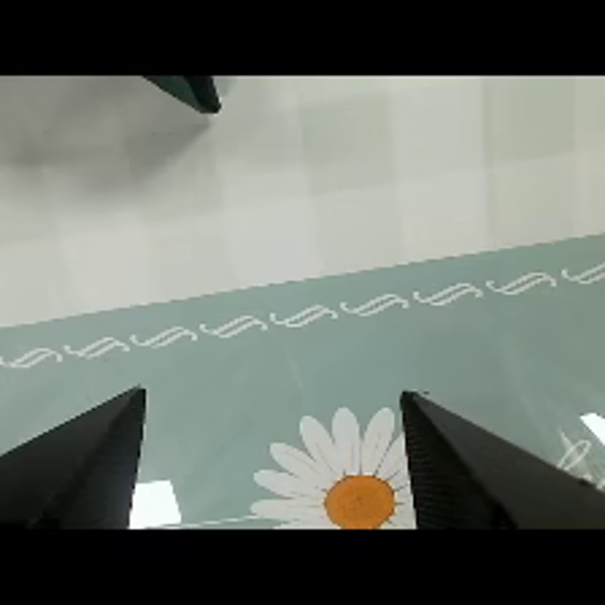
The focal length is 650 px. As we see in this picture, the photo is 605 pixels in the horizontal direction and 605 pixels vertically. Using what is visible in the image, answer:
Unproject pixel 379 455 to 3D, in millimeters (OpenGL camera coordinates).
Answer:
(50, -73, -334)

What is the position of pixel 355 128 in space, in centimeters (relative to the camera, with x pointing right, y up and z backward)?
(3.2, 8.0, -28.0)

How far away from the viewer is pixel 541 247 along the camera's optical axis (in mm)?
296

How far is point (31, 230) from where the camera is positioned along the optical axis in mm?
297

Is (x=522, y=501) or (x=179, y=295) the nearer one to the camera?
(x=522, y=501)

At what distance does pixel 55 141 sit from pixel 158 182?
0.155 feet

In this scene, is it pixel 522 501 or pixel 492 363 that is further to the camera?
pixel 492 363

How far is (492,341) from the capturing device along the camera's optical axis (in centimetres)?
31.2

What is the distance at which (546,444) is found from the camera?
33.0cm

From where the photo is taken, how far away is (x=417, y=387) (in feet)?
1.05

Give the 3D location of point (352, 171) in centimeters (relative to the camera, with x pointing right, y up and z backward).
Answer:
(3.1, 6.3, -28.7)

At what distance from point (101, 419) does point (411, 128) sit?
0.725 feet

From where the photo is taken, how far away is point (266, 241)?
298 mm

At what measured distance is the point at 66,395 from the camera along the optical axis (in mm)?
326

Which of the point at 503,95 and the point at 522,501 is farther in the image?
the point at 503,95

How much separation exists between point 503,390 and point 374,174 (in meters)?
0.13

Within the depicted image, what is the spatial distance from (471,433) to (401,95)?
0.695 ft

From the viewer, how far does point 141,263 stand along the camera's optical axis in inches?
11.89

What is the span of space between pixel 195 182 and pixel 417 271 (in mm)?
109

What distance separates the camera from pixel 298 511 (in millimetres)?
347
